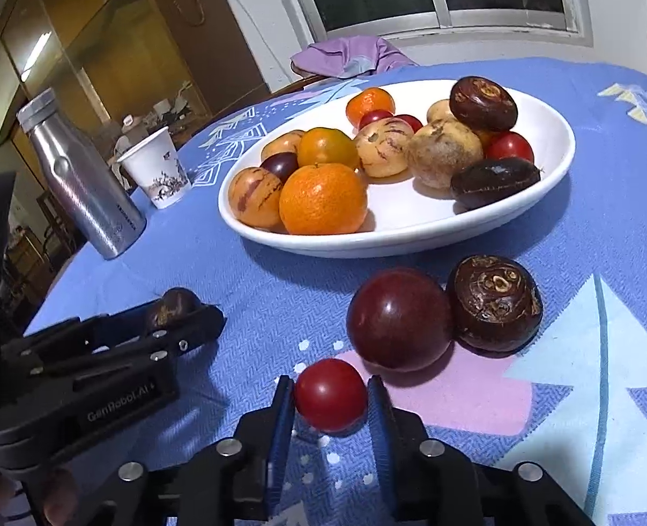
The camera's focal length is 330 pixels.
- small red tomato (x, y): [331, 394]
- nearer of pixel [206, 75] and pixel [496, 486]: pixel [496, 486]
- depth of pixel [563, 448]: 0.08 m
